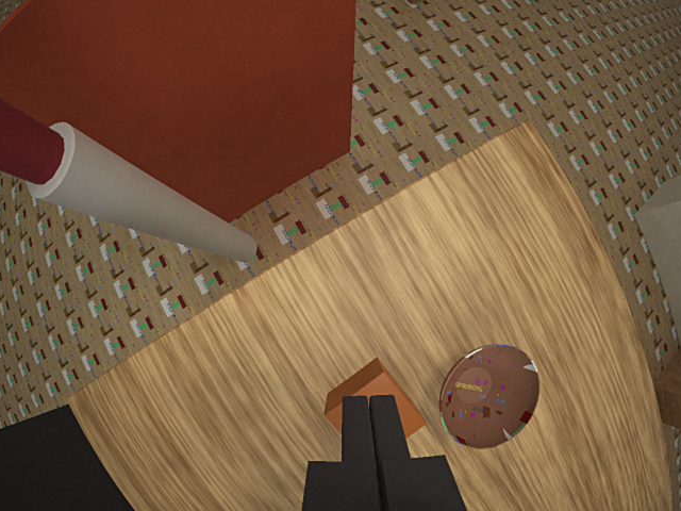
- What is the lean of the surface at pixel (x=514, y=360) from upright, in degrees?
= 28
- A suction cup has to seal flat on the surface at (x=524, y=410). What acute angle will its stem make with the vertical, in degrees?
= 72
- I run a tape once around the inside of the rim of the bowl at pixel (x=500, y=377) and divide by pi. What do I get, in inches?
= 3
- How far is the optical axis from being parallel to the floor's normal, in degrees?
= 6
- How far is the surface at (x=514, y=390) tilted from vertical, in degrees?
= 36
